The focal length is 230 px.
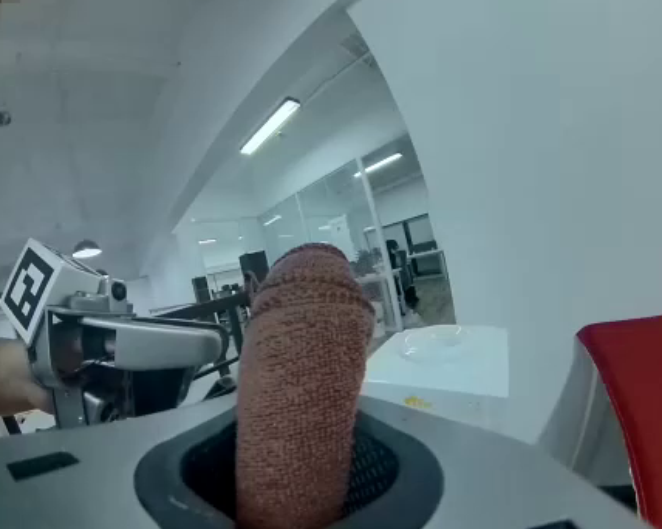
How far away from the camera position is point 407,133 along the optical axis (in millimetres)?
2559

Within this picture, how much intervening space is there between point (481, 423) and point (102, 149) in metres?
4.670

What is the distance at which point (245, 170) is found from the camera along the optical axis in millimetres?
4075

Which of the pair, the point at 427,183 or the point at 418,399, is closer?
the point at 418,399

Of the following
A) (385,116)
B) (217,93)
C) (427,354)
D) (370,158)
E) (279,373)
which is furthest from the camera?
(370,158)

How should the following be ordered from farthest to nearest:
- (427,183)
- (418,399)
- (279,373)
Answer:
(427,183) → (418,399) → (279,373)

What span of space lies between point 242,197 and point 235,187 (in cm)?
21.5

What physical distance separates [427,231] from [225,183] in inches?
195.06

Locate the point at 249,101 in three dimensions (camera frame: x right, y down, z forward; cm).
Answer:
(-46.5, -101.5, 122.6)

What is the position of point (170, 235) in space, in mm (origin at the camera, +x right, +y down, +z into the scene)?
(-2651, -510, 3348)

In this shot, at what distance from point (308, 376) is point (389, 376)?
1.398 ft

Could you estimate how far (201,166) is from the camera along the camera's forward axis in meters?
1.751

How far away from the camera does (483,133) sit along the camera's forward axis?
61.3 cm

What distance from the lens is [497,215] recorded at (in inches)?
25.04

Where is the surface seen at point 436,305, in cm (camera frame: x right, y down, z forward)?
(170.4, 63.8, 364.2)

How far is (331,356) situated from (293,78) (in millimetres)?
1568

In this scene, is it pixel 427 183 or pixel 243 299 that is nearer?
pixel 427 183

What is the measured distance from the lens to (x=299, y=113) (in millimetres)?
3061

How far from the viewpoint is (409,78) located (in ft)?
2.308

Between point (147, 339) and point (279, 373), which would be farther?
point (147, 339)

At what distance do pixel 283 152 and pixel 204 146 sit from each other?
2347 millimetres

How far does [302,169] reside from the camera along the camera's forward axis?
3.583 meters

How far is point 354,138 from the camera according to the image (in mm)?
2951
